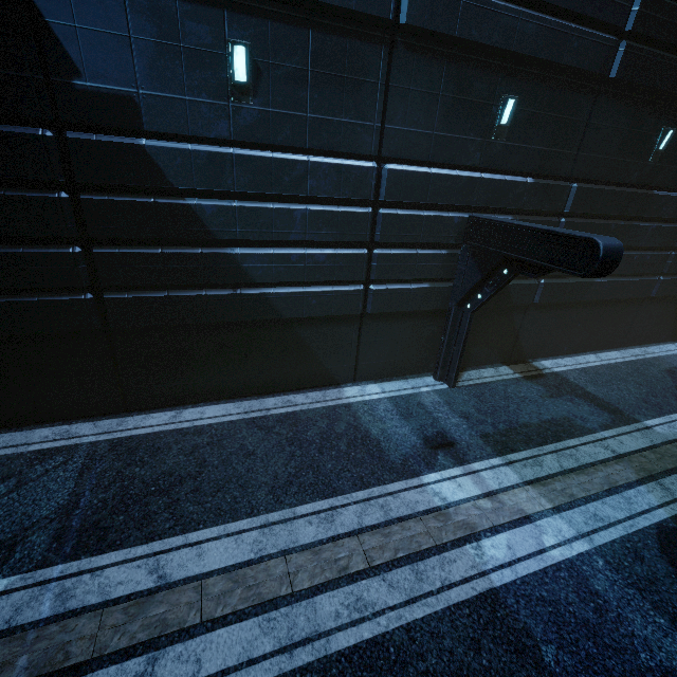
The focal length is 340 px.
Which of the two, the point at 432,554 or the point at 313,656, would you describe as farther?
the point at 432,554

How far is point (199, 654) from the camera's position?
4281 mm

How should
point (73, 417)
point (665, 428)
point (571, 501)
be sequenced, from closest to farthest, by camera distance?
point (571, 501) → point (73, 417) → point (665, 428)

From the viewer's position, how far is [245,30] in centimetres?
598

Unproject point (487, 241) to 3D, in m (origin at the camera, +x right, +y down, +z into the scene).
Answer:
(3.64, -2.37, 8.30)

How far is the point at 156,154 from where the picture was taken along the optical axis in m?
6.15

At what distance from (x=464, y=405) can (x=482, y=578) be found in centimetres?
482

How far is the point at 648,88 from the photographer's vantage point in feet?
29.6

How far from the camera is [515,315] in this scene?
37.0 ft

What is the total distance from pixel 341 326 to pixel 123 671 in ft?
23.8

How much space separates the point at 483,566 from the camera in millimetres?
5543

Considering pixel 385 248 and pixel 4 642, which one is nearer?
pixel 4 642

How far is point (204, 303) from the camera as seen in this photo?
7.55 meters

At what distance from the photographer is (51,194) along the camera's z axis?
5.93 meters

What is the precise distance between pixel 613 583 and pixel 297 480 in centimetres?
552

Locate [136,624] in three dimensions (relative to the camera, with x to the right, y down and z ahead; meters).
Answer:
(-2.67, 3.79, 4.49)

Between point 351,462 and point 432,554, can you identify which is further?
point 351,462

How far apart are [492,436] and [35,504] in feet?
31.3

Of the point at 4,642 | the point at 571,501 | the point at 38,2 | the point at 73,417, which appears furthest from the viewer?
the point at 73,417

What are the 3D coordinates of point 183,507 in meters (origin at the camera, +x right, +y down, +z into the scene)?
(-2.80, 3.05, 6.11)

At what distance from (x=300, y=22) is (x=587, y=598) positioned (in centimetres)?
1082

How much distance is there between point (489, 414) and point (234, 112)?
931 cm

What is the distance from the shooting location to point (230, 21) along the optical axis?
19.3 feet
